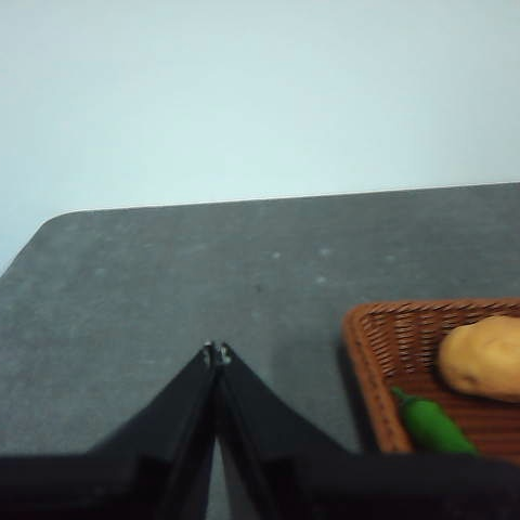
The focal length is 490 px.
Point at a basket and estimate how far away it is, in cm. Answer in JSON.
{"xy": [371, 359], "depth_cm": 37.4}
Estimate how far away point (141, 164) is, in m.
0.78
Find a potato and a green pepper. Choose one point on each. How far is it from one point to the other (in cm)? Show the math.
Potato: at (499, 359), depth ≈ 36.4 cm
Green pepper: at (436, 426), depth ≈ 33.9 cm
Offset in the image plane ≈ 7.1 cm
Depth offset = 36.4 - 33.9 = 2.5 cm
Distance = √(offset in the image plane² + depth offset²) = √(7.1² + 2.5²) = 7.5 cm
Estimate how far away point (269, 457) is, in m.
0.08
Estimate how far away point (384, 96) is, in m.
0.74
